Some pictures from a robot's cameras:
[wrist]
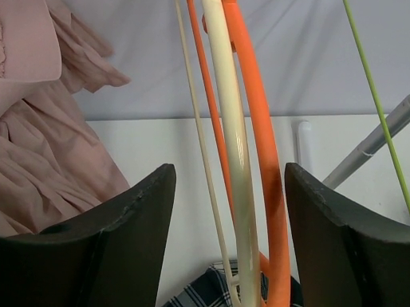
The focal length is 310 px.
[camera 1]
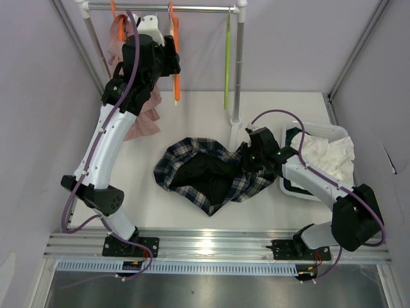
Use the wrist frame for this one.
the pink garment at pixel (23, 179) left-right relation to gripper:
left
